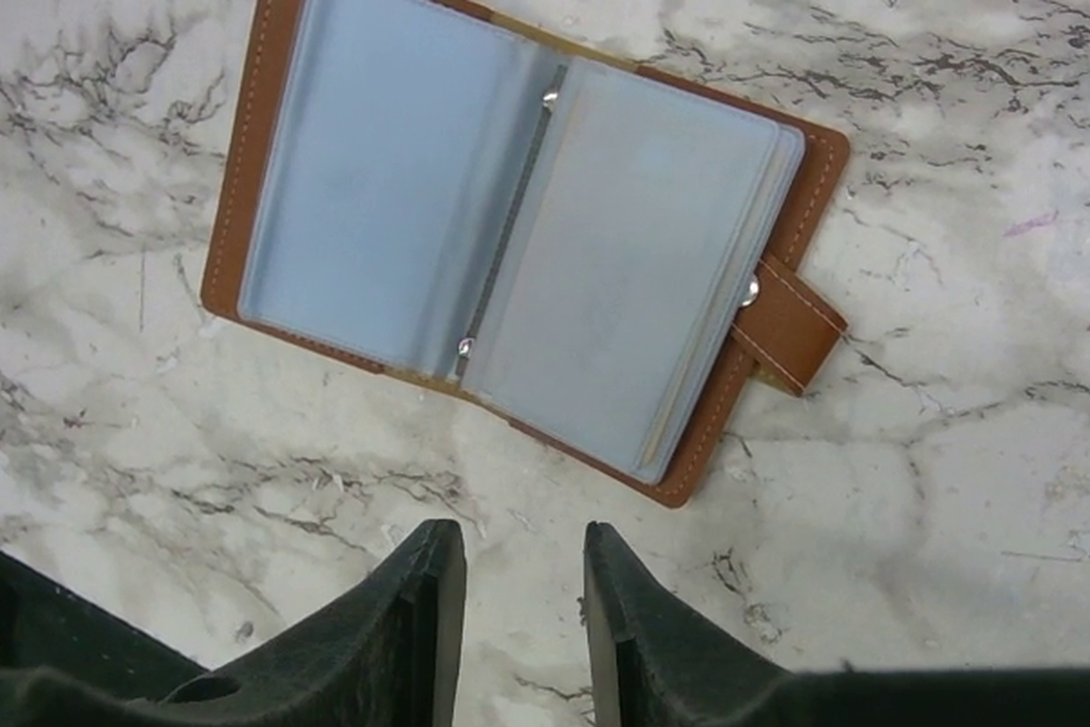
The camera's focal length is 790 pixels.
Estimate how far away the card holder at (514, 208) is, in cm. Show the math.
Physical size ≈ 16.9 cm
Opposite edges: (233, 137), (832, 346)
Apparent size = √((832 − 233)² + (346 − 137)²) = 634 px
Distance from the camera = focal length × physical size ÷ apparent size = 790 × 16.9 ÷ 634 = 21.1 cm
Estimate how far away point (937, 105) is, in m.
0.182
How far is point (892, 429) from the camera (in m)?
0.198
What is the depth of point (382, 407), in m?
0.255
